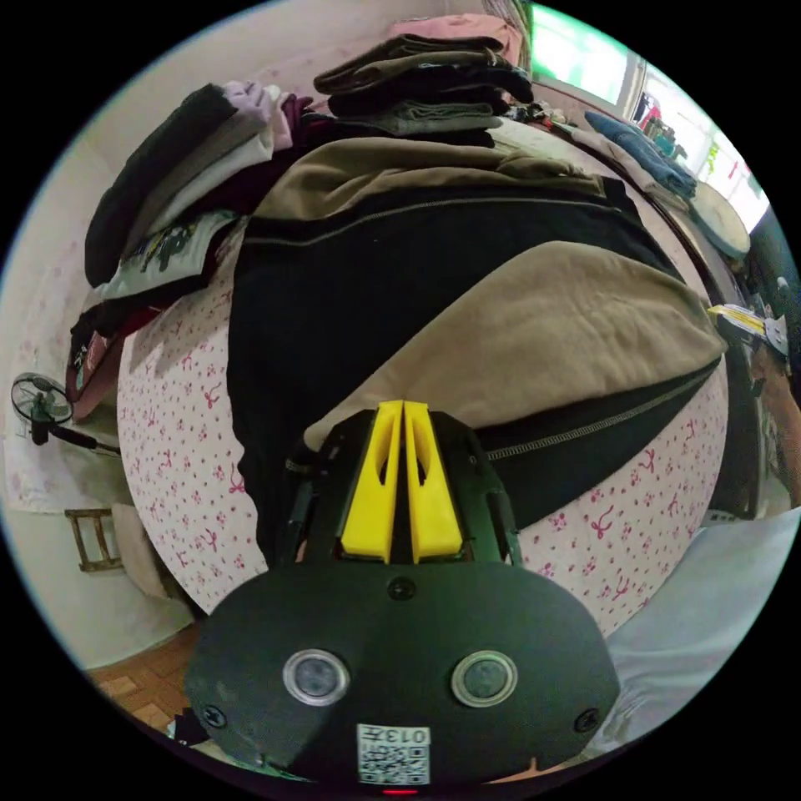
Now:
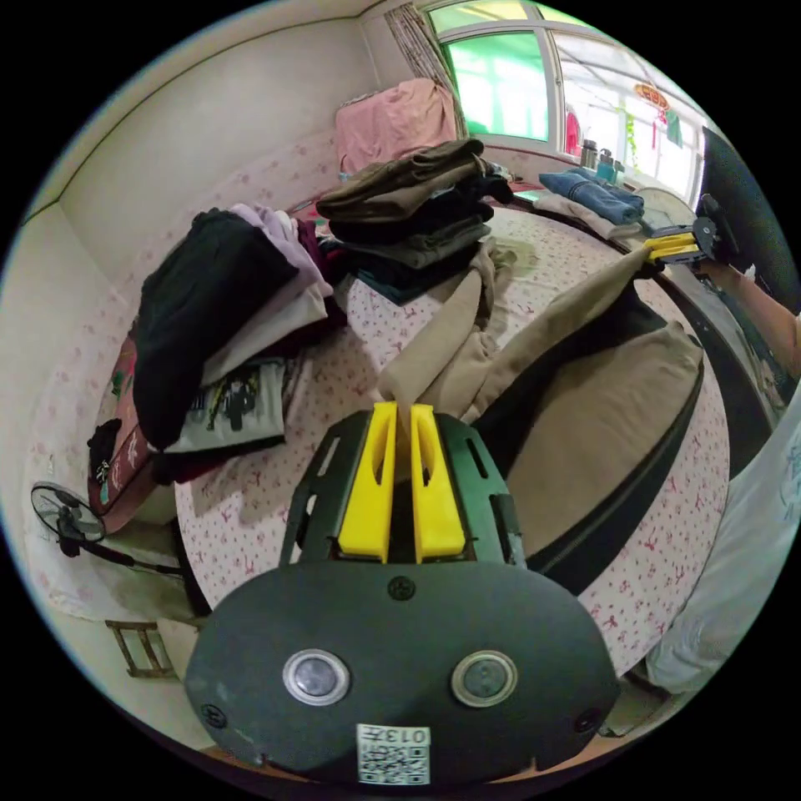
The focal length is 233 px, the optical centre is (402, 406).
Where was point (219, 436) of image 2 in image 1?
[148, 278]
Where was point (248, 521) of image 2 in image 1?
[160, 371]
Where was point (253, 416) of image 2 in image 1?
[179, 256]
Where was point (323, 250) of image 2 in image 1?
[306, 119]
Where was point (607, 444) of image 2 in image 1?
[572, 343]
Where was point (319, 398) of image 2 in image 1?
hidden
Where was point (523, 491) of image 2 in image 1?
[422, 358]
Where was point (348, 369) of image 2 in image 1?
hidden
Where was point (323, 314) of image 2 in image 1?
[267, 158]
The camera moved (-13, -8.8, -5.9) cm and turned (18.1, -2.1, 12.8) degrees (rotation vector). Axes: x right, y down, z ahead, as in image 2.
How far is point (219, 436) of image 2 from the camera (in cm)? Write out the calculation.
Same point in image 1: (148, 278)
Lens distortion: too large to triangulate
Depth by eye ≈ 31.2 cm
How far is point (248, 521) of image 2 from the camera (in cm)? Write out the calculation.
Same point in image 1: (160, 371)
Lens distortion: too large to triangulate
Depth by eye ≈ 33.9 cm
